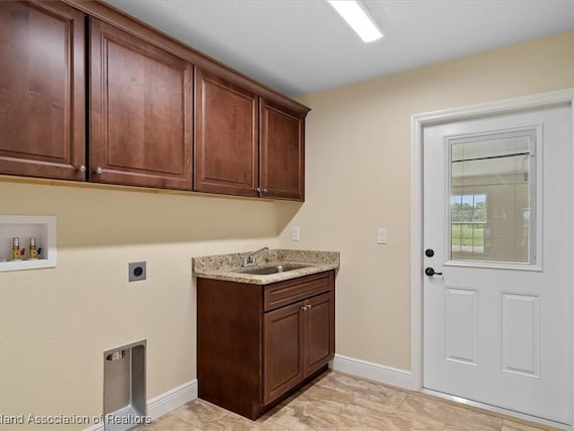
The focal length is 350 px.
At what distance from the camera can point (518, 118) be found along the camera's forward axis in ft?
7.77

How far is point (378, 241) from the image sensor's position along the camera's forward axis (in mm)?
2856

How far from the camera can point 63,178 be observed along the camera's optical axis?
5.29ft

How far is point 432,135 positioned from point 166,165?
194 centimetres

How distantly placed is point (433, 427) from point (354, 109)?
2.38 meters

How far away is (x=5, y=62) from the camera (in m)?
1.44

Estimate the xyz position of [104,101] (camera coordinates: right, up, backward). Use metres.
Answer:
(-0.90, 0.56, -1.76)

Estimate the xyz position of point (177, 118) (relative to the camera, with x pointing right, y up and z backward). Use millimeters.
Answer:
(-655, 578, -2114)

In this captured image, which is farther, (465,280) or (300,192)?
(300,192)

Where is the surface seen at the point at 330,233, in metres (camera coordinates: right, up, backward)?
(0.38, -0.16, -3.12)

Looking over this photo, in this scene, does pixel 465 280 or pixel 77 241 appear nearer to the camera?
pixel 77 241

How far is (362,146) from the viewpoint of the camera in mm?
2935

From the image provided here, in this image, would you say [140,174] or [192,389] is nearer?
[140,174]

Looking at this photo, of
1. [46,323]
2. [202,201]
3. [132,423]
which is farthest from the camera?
[202,201]

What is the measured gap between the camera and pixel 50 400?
1.84m

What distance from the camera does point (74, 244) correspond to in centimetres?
193

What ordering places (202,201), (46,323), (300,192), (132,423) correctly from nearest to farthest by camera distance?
(46,323)
(132,423)
(202,201)
(300,192)

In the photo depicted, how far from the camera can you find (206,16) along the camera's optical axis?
2.03 metres

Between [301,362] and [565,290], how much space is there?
181cm

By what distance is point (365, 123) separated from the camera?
2.92 m

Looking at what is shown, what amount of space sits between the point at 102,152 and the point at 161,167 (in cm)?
34

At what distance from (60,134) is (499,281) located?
9.03 feet

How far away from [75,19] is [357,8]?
53.9 inches
